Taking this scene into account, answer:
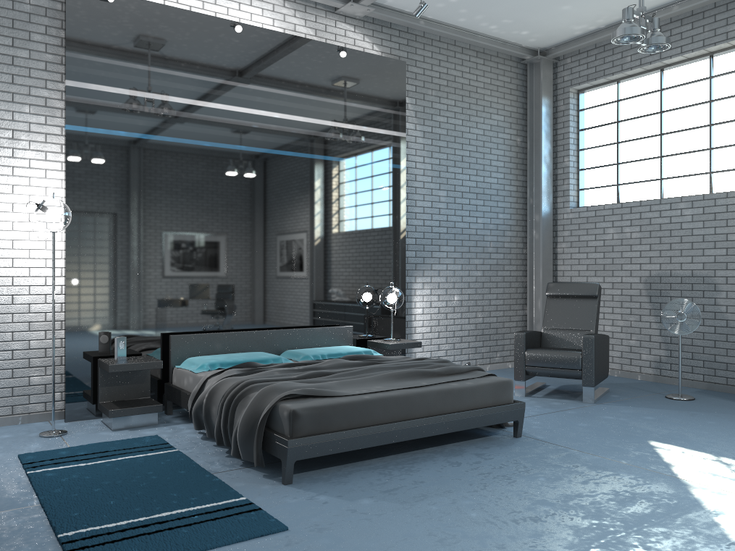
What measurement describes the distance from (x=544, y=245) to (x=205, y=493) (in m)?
5.72

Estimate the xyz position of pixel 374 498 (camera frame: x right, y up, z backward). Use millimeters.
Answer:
(34, -1172, -3376)

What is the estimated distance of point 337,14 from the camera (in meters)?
6.67

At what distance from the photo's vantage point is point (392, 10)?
681 centimetres

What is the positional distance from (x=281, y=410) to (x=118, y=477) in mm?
1003

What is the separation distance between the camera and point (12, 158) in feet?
16.4

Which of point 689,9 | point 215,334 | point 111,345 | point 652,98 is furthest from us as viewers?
point 652,98

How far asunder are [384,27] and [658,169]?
11.3ft

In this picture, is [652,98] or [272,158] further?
[652,98]

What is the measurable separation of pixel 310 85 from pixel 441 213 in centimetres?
217

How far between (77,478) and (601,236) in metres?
6.16

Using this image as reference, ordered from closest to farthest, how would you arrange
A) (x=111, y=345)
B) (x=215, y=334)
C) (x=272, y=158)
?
(x=111, y=345) < (x=215, y=334) < (x=272, y=158)

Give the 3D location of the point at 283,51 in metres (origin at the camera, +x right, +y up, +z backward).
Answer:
(-0.81, 2.15, -6.16)

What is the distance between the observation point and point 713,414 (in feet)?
17.8

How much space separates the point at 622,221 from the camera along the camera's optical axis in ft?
24.3

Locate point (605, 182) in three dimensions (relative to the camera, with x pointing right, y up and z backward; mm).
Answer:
(2886, 1127, -7806)

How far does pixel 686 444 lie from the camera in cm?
445

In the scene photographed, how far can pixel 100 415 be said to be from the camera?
5232 mm

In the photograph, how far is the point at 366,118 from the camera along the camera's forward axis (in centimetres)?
670

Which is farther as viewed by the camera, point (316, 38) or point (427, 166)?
point (427, 166)

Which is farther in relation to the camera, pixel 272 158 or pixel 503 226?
pixel 503 226

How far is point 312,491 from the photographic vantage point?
3.49 meters

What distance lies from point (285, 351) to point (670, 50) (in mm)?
5185
